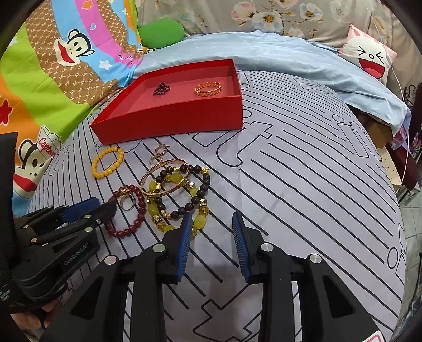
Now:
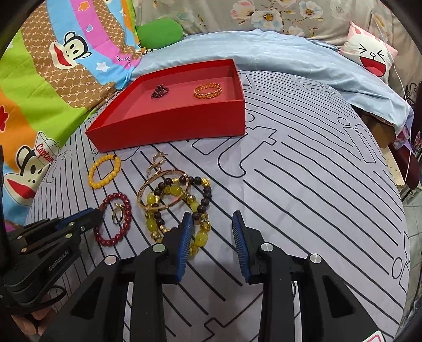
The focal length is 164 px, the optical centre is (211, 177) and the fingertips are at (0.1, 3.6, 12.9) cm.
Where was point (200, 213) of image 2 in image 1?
[199, 197]
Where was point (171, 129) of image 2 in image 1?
[172, 123]
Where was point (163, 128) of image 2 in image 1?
[165, 122]
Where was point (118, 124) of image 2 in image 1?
[122, 117]
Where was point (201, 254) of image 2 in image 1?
[200, 236]
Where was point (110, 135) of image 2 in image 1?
[114, 128]
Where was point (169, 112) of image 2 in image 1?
[171, 107]
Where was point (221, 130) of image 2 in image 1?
[220, 124]
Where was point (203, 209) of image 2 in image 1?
[202, 194]
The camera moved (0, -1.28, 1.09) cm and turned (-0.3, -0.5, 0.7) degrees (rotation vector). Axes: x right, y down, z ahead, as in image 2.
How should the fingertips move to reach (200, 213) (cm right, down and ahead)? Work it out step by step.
Same point in image 1: (199, 197)
Lens distortion: small
Without the rotation = (199, 197) rotated by (0.3, 0.5, -0.7) degrees = (201, 196)
Parallax in y = 196 - 213 = -17 px
Pixels from centre = 196 - 177 = 19 px
Depth = (focal length × move down - pixels from centre × move ahead) / parallax = (164 × (-1.28) - 19 × 1.09) / (-17) = (-209.92 - 20.71) / (-17) = -230.63 / (-17) = 13.6 cm
Right of the camera = (x - centre x) × depth / focal length = (200 - 211) × 13.6 / 164 = -0.9 cm
Down from the camera = (y - centre y) × depth / focal length = (213 - 177) × 13.6 / 164 = 3.0 cm
Offset = (right, down, depth) - fingertips = (-0.9, 3.0, 13.6) - (0.1, 3.6, 12.9) = (-1.0, -0.6, 0.7) cm
Would the fingertips close on that exact spot? maybe
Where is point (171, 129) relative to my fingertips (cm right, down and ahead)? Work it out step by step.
Same point in image 1: (172, 123)
Lens distortion: small
Without the rotation = (172, 123) rotated by (0.3, 0.5, -0.7) degrees = (173, 123)
Parallax in y = 123 - 129 = -6 px, too small to triangulate
Depth ≈ 19.5 cm
Right of the camera ≈ -5.1 cm
Down from the camera ≈ -5.9 cm
Offset = (right, down, depth) - fingertips = (-5.1, -5.9, 19.5) - (0.1, 3.6, 12.9) = (-5.2, -9.5, 6.6) cm
Would the fingertips close on that exact spot? no
